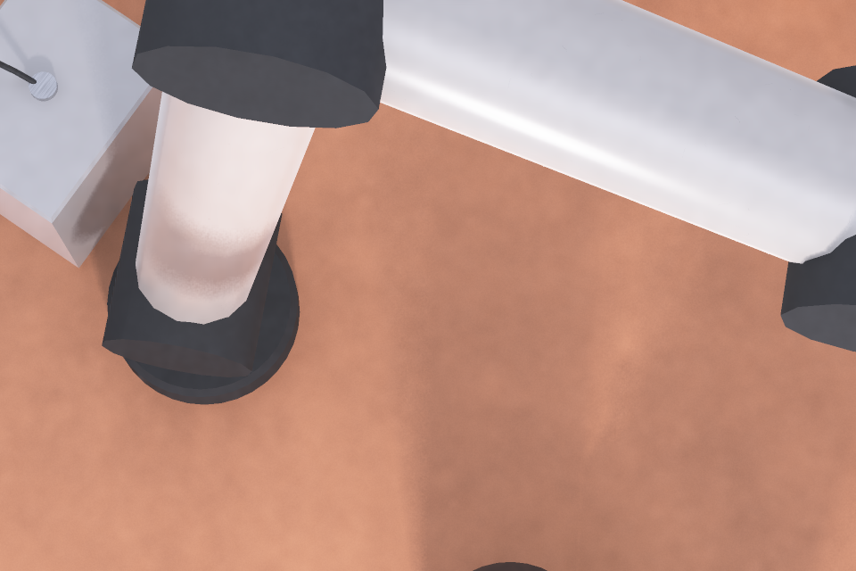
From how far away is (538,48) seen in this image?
0.910 meters

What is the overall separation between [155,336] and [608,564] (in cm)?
31.6

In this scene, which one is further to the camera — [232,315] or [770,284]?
[770,284]

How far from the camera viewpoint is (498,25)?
0.906 m

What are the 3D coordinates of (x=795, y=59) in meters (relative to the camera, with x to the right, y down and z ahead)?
(0.230, -0.141, 1.623)

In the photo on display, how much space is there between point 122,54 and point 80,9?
1.46 inches

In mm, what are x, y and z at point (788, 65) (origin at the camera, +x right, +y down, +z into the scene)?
(225, -137, 1622)

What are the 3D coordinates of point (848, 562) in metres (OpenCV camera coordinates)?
(0.252, 0.166, 1.557)

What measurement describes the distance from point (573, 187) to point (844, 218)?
65.2 cm

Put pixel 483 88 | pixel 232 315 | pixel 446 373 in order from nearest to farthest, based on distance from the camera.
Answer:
pixel 483 88
pixel 232 315
pixel 446 373

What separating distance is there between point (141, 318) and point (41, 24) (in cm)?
18.8

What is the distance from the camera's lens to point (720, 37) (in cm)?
162.6

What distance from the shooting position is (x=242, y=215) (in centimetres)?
117.0

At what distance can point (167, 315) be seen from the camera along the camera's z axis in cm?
144.4

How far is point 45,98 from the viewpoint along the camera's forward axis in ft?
4.878

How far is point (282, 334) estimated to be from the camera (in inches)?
61.03

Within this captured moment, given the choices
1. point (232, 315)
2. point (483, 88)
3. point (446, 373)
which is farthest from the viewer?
point (446, 373)

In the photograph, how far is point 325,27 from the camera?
0.870 metres

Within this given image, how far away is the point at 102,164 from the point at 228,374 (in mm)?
141

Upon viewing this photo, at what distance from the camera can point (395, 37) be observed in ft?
2.941

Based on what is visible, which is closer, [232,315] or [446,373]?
[232,315]

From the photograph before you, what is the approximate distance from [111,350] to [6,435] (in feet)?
0.393

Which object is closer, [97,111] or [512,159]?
[97,111]
